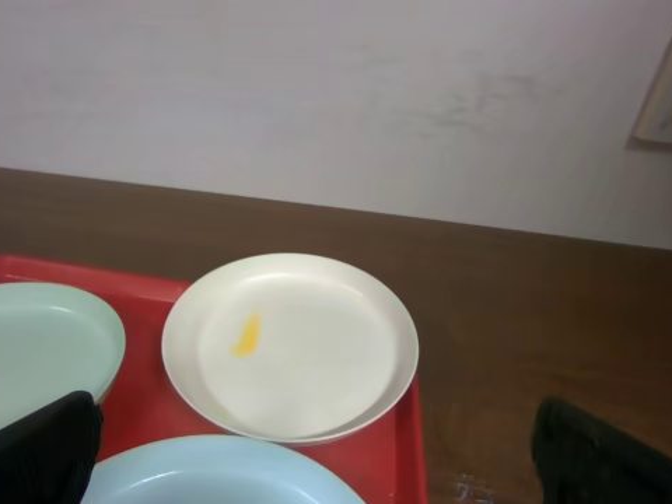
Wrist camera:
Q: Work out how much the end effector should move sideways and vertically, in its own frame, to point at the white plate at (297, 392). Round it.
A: Left: 0.01 m / down: 0.15 m
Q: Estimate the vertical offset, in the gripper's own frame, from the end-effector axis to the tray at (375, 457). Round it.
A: Down: 0.16 m
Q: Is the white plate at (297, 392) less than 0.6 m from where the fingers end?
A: Yes
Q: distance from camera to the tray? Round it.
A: ~0.28 m
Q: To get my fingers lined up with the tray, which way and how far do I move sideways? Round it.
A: Right: 0.04 m
